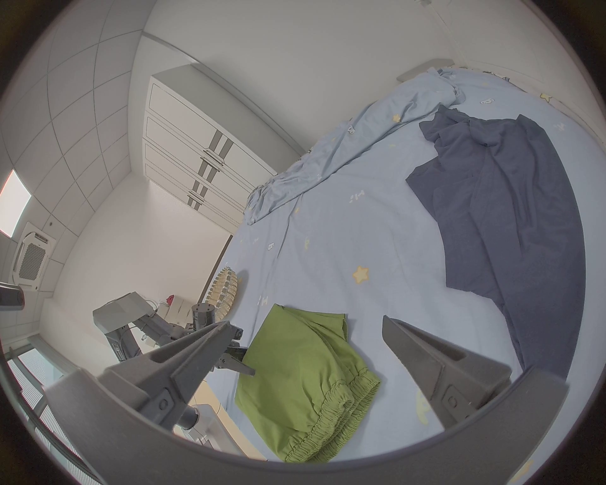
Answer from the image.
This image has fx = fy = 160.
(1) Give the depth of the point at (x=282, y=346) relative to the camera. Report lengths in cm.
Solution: 30.2
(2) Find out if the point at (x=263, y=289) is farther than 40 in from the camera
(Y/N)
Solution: N
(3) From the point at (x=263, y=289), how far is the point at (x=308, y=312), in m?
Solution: 0.253
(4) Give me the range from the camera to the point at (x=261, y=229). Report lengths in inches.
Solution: 36.3
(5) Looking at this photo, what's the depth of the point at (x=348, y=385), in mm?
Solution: 195
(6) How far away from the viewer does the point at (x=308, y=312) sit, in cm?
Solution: 33.3
